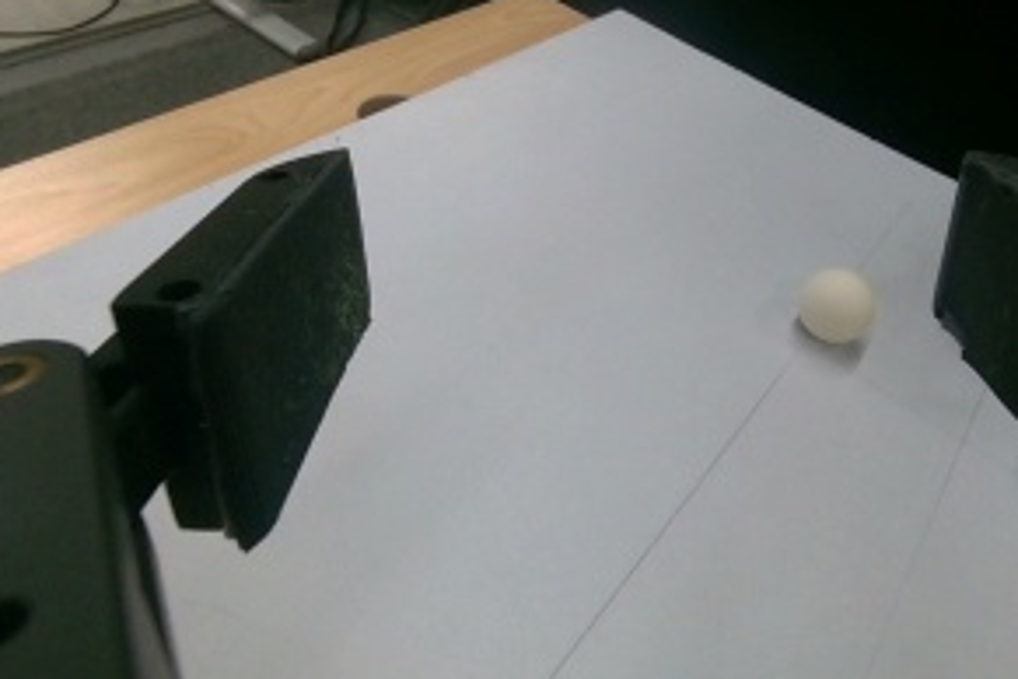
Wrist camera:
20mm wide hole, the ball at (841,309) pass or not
No
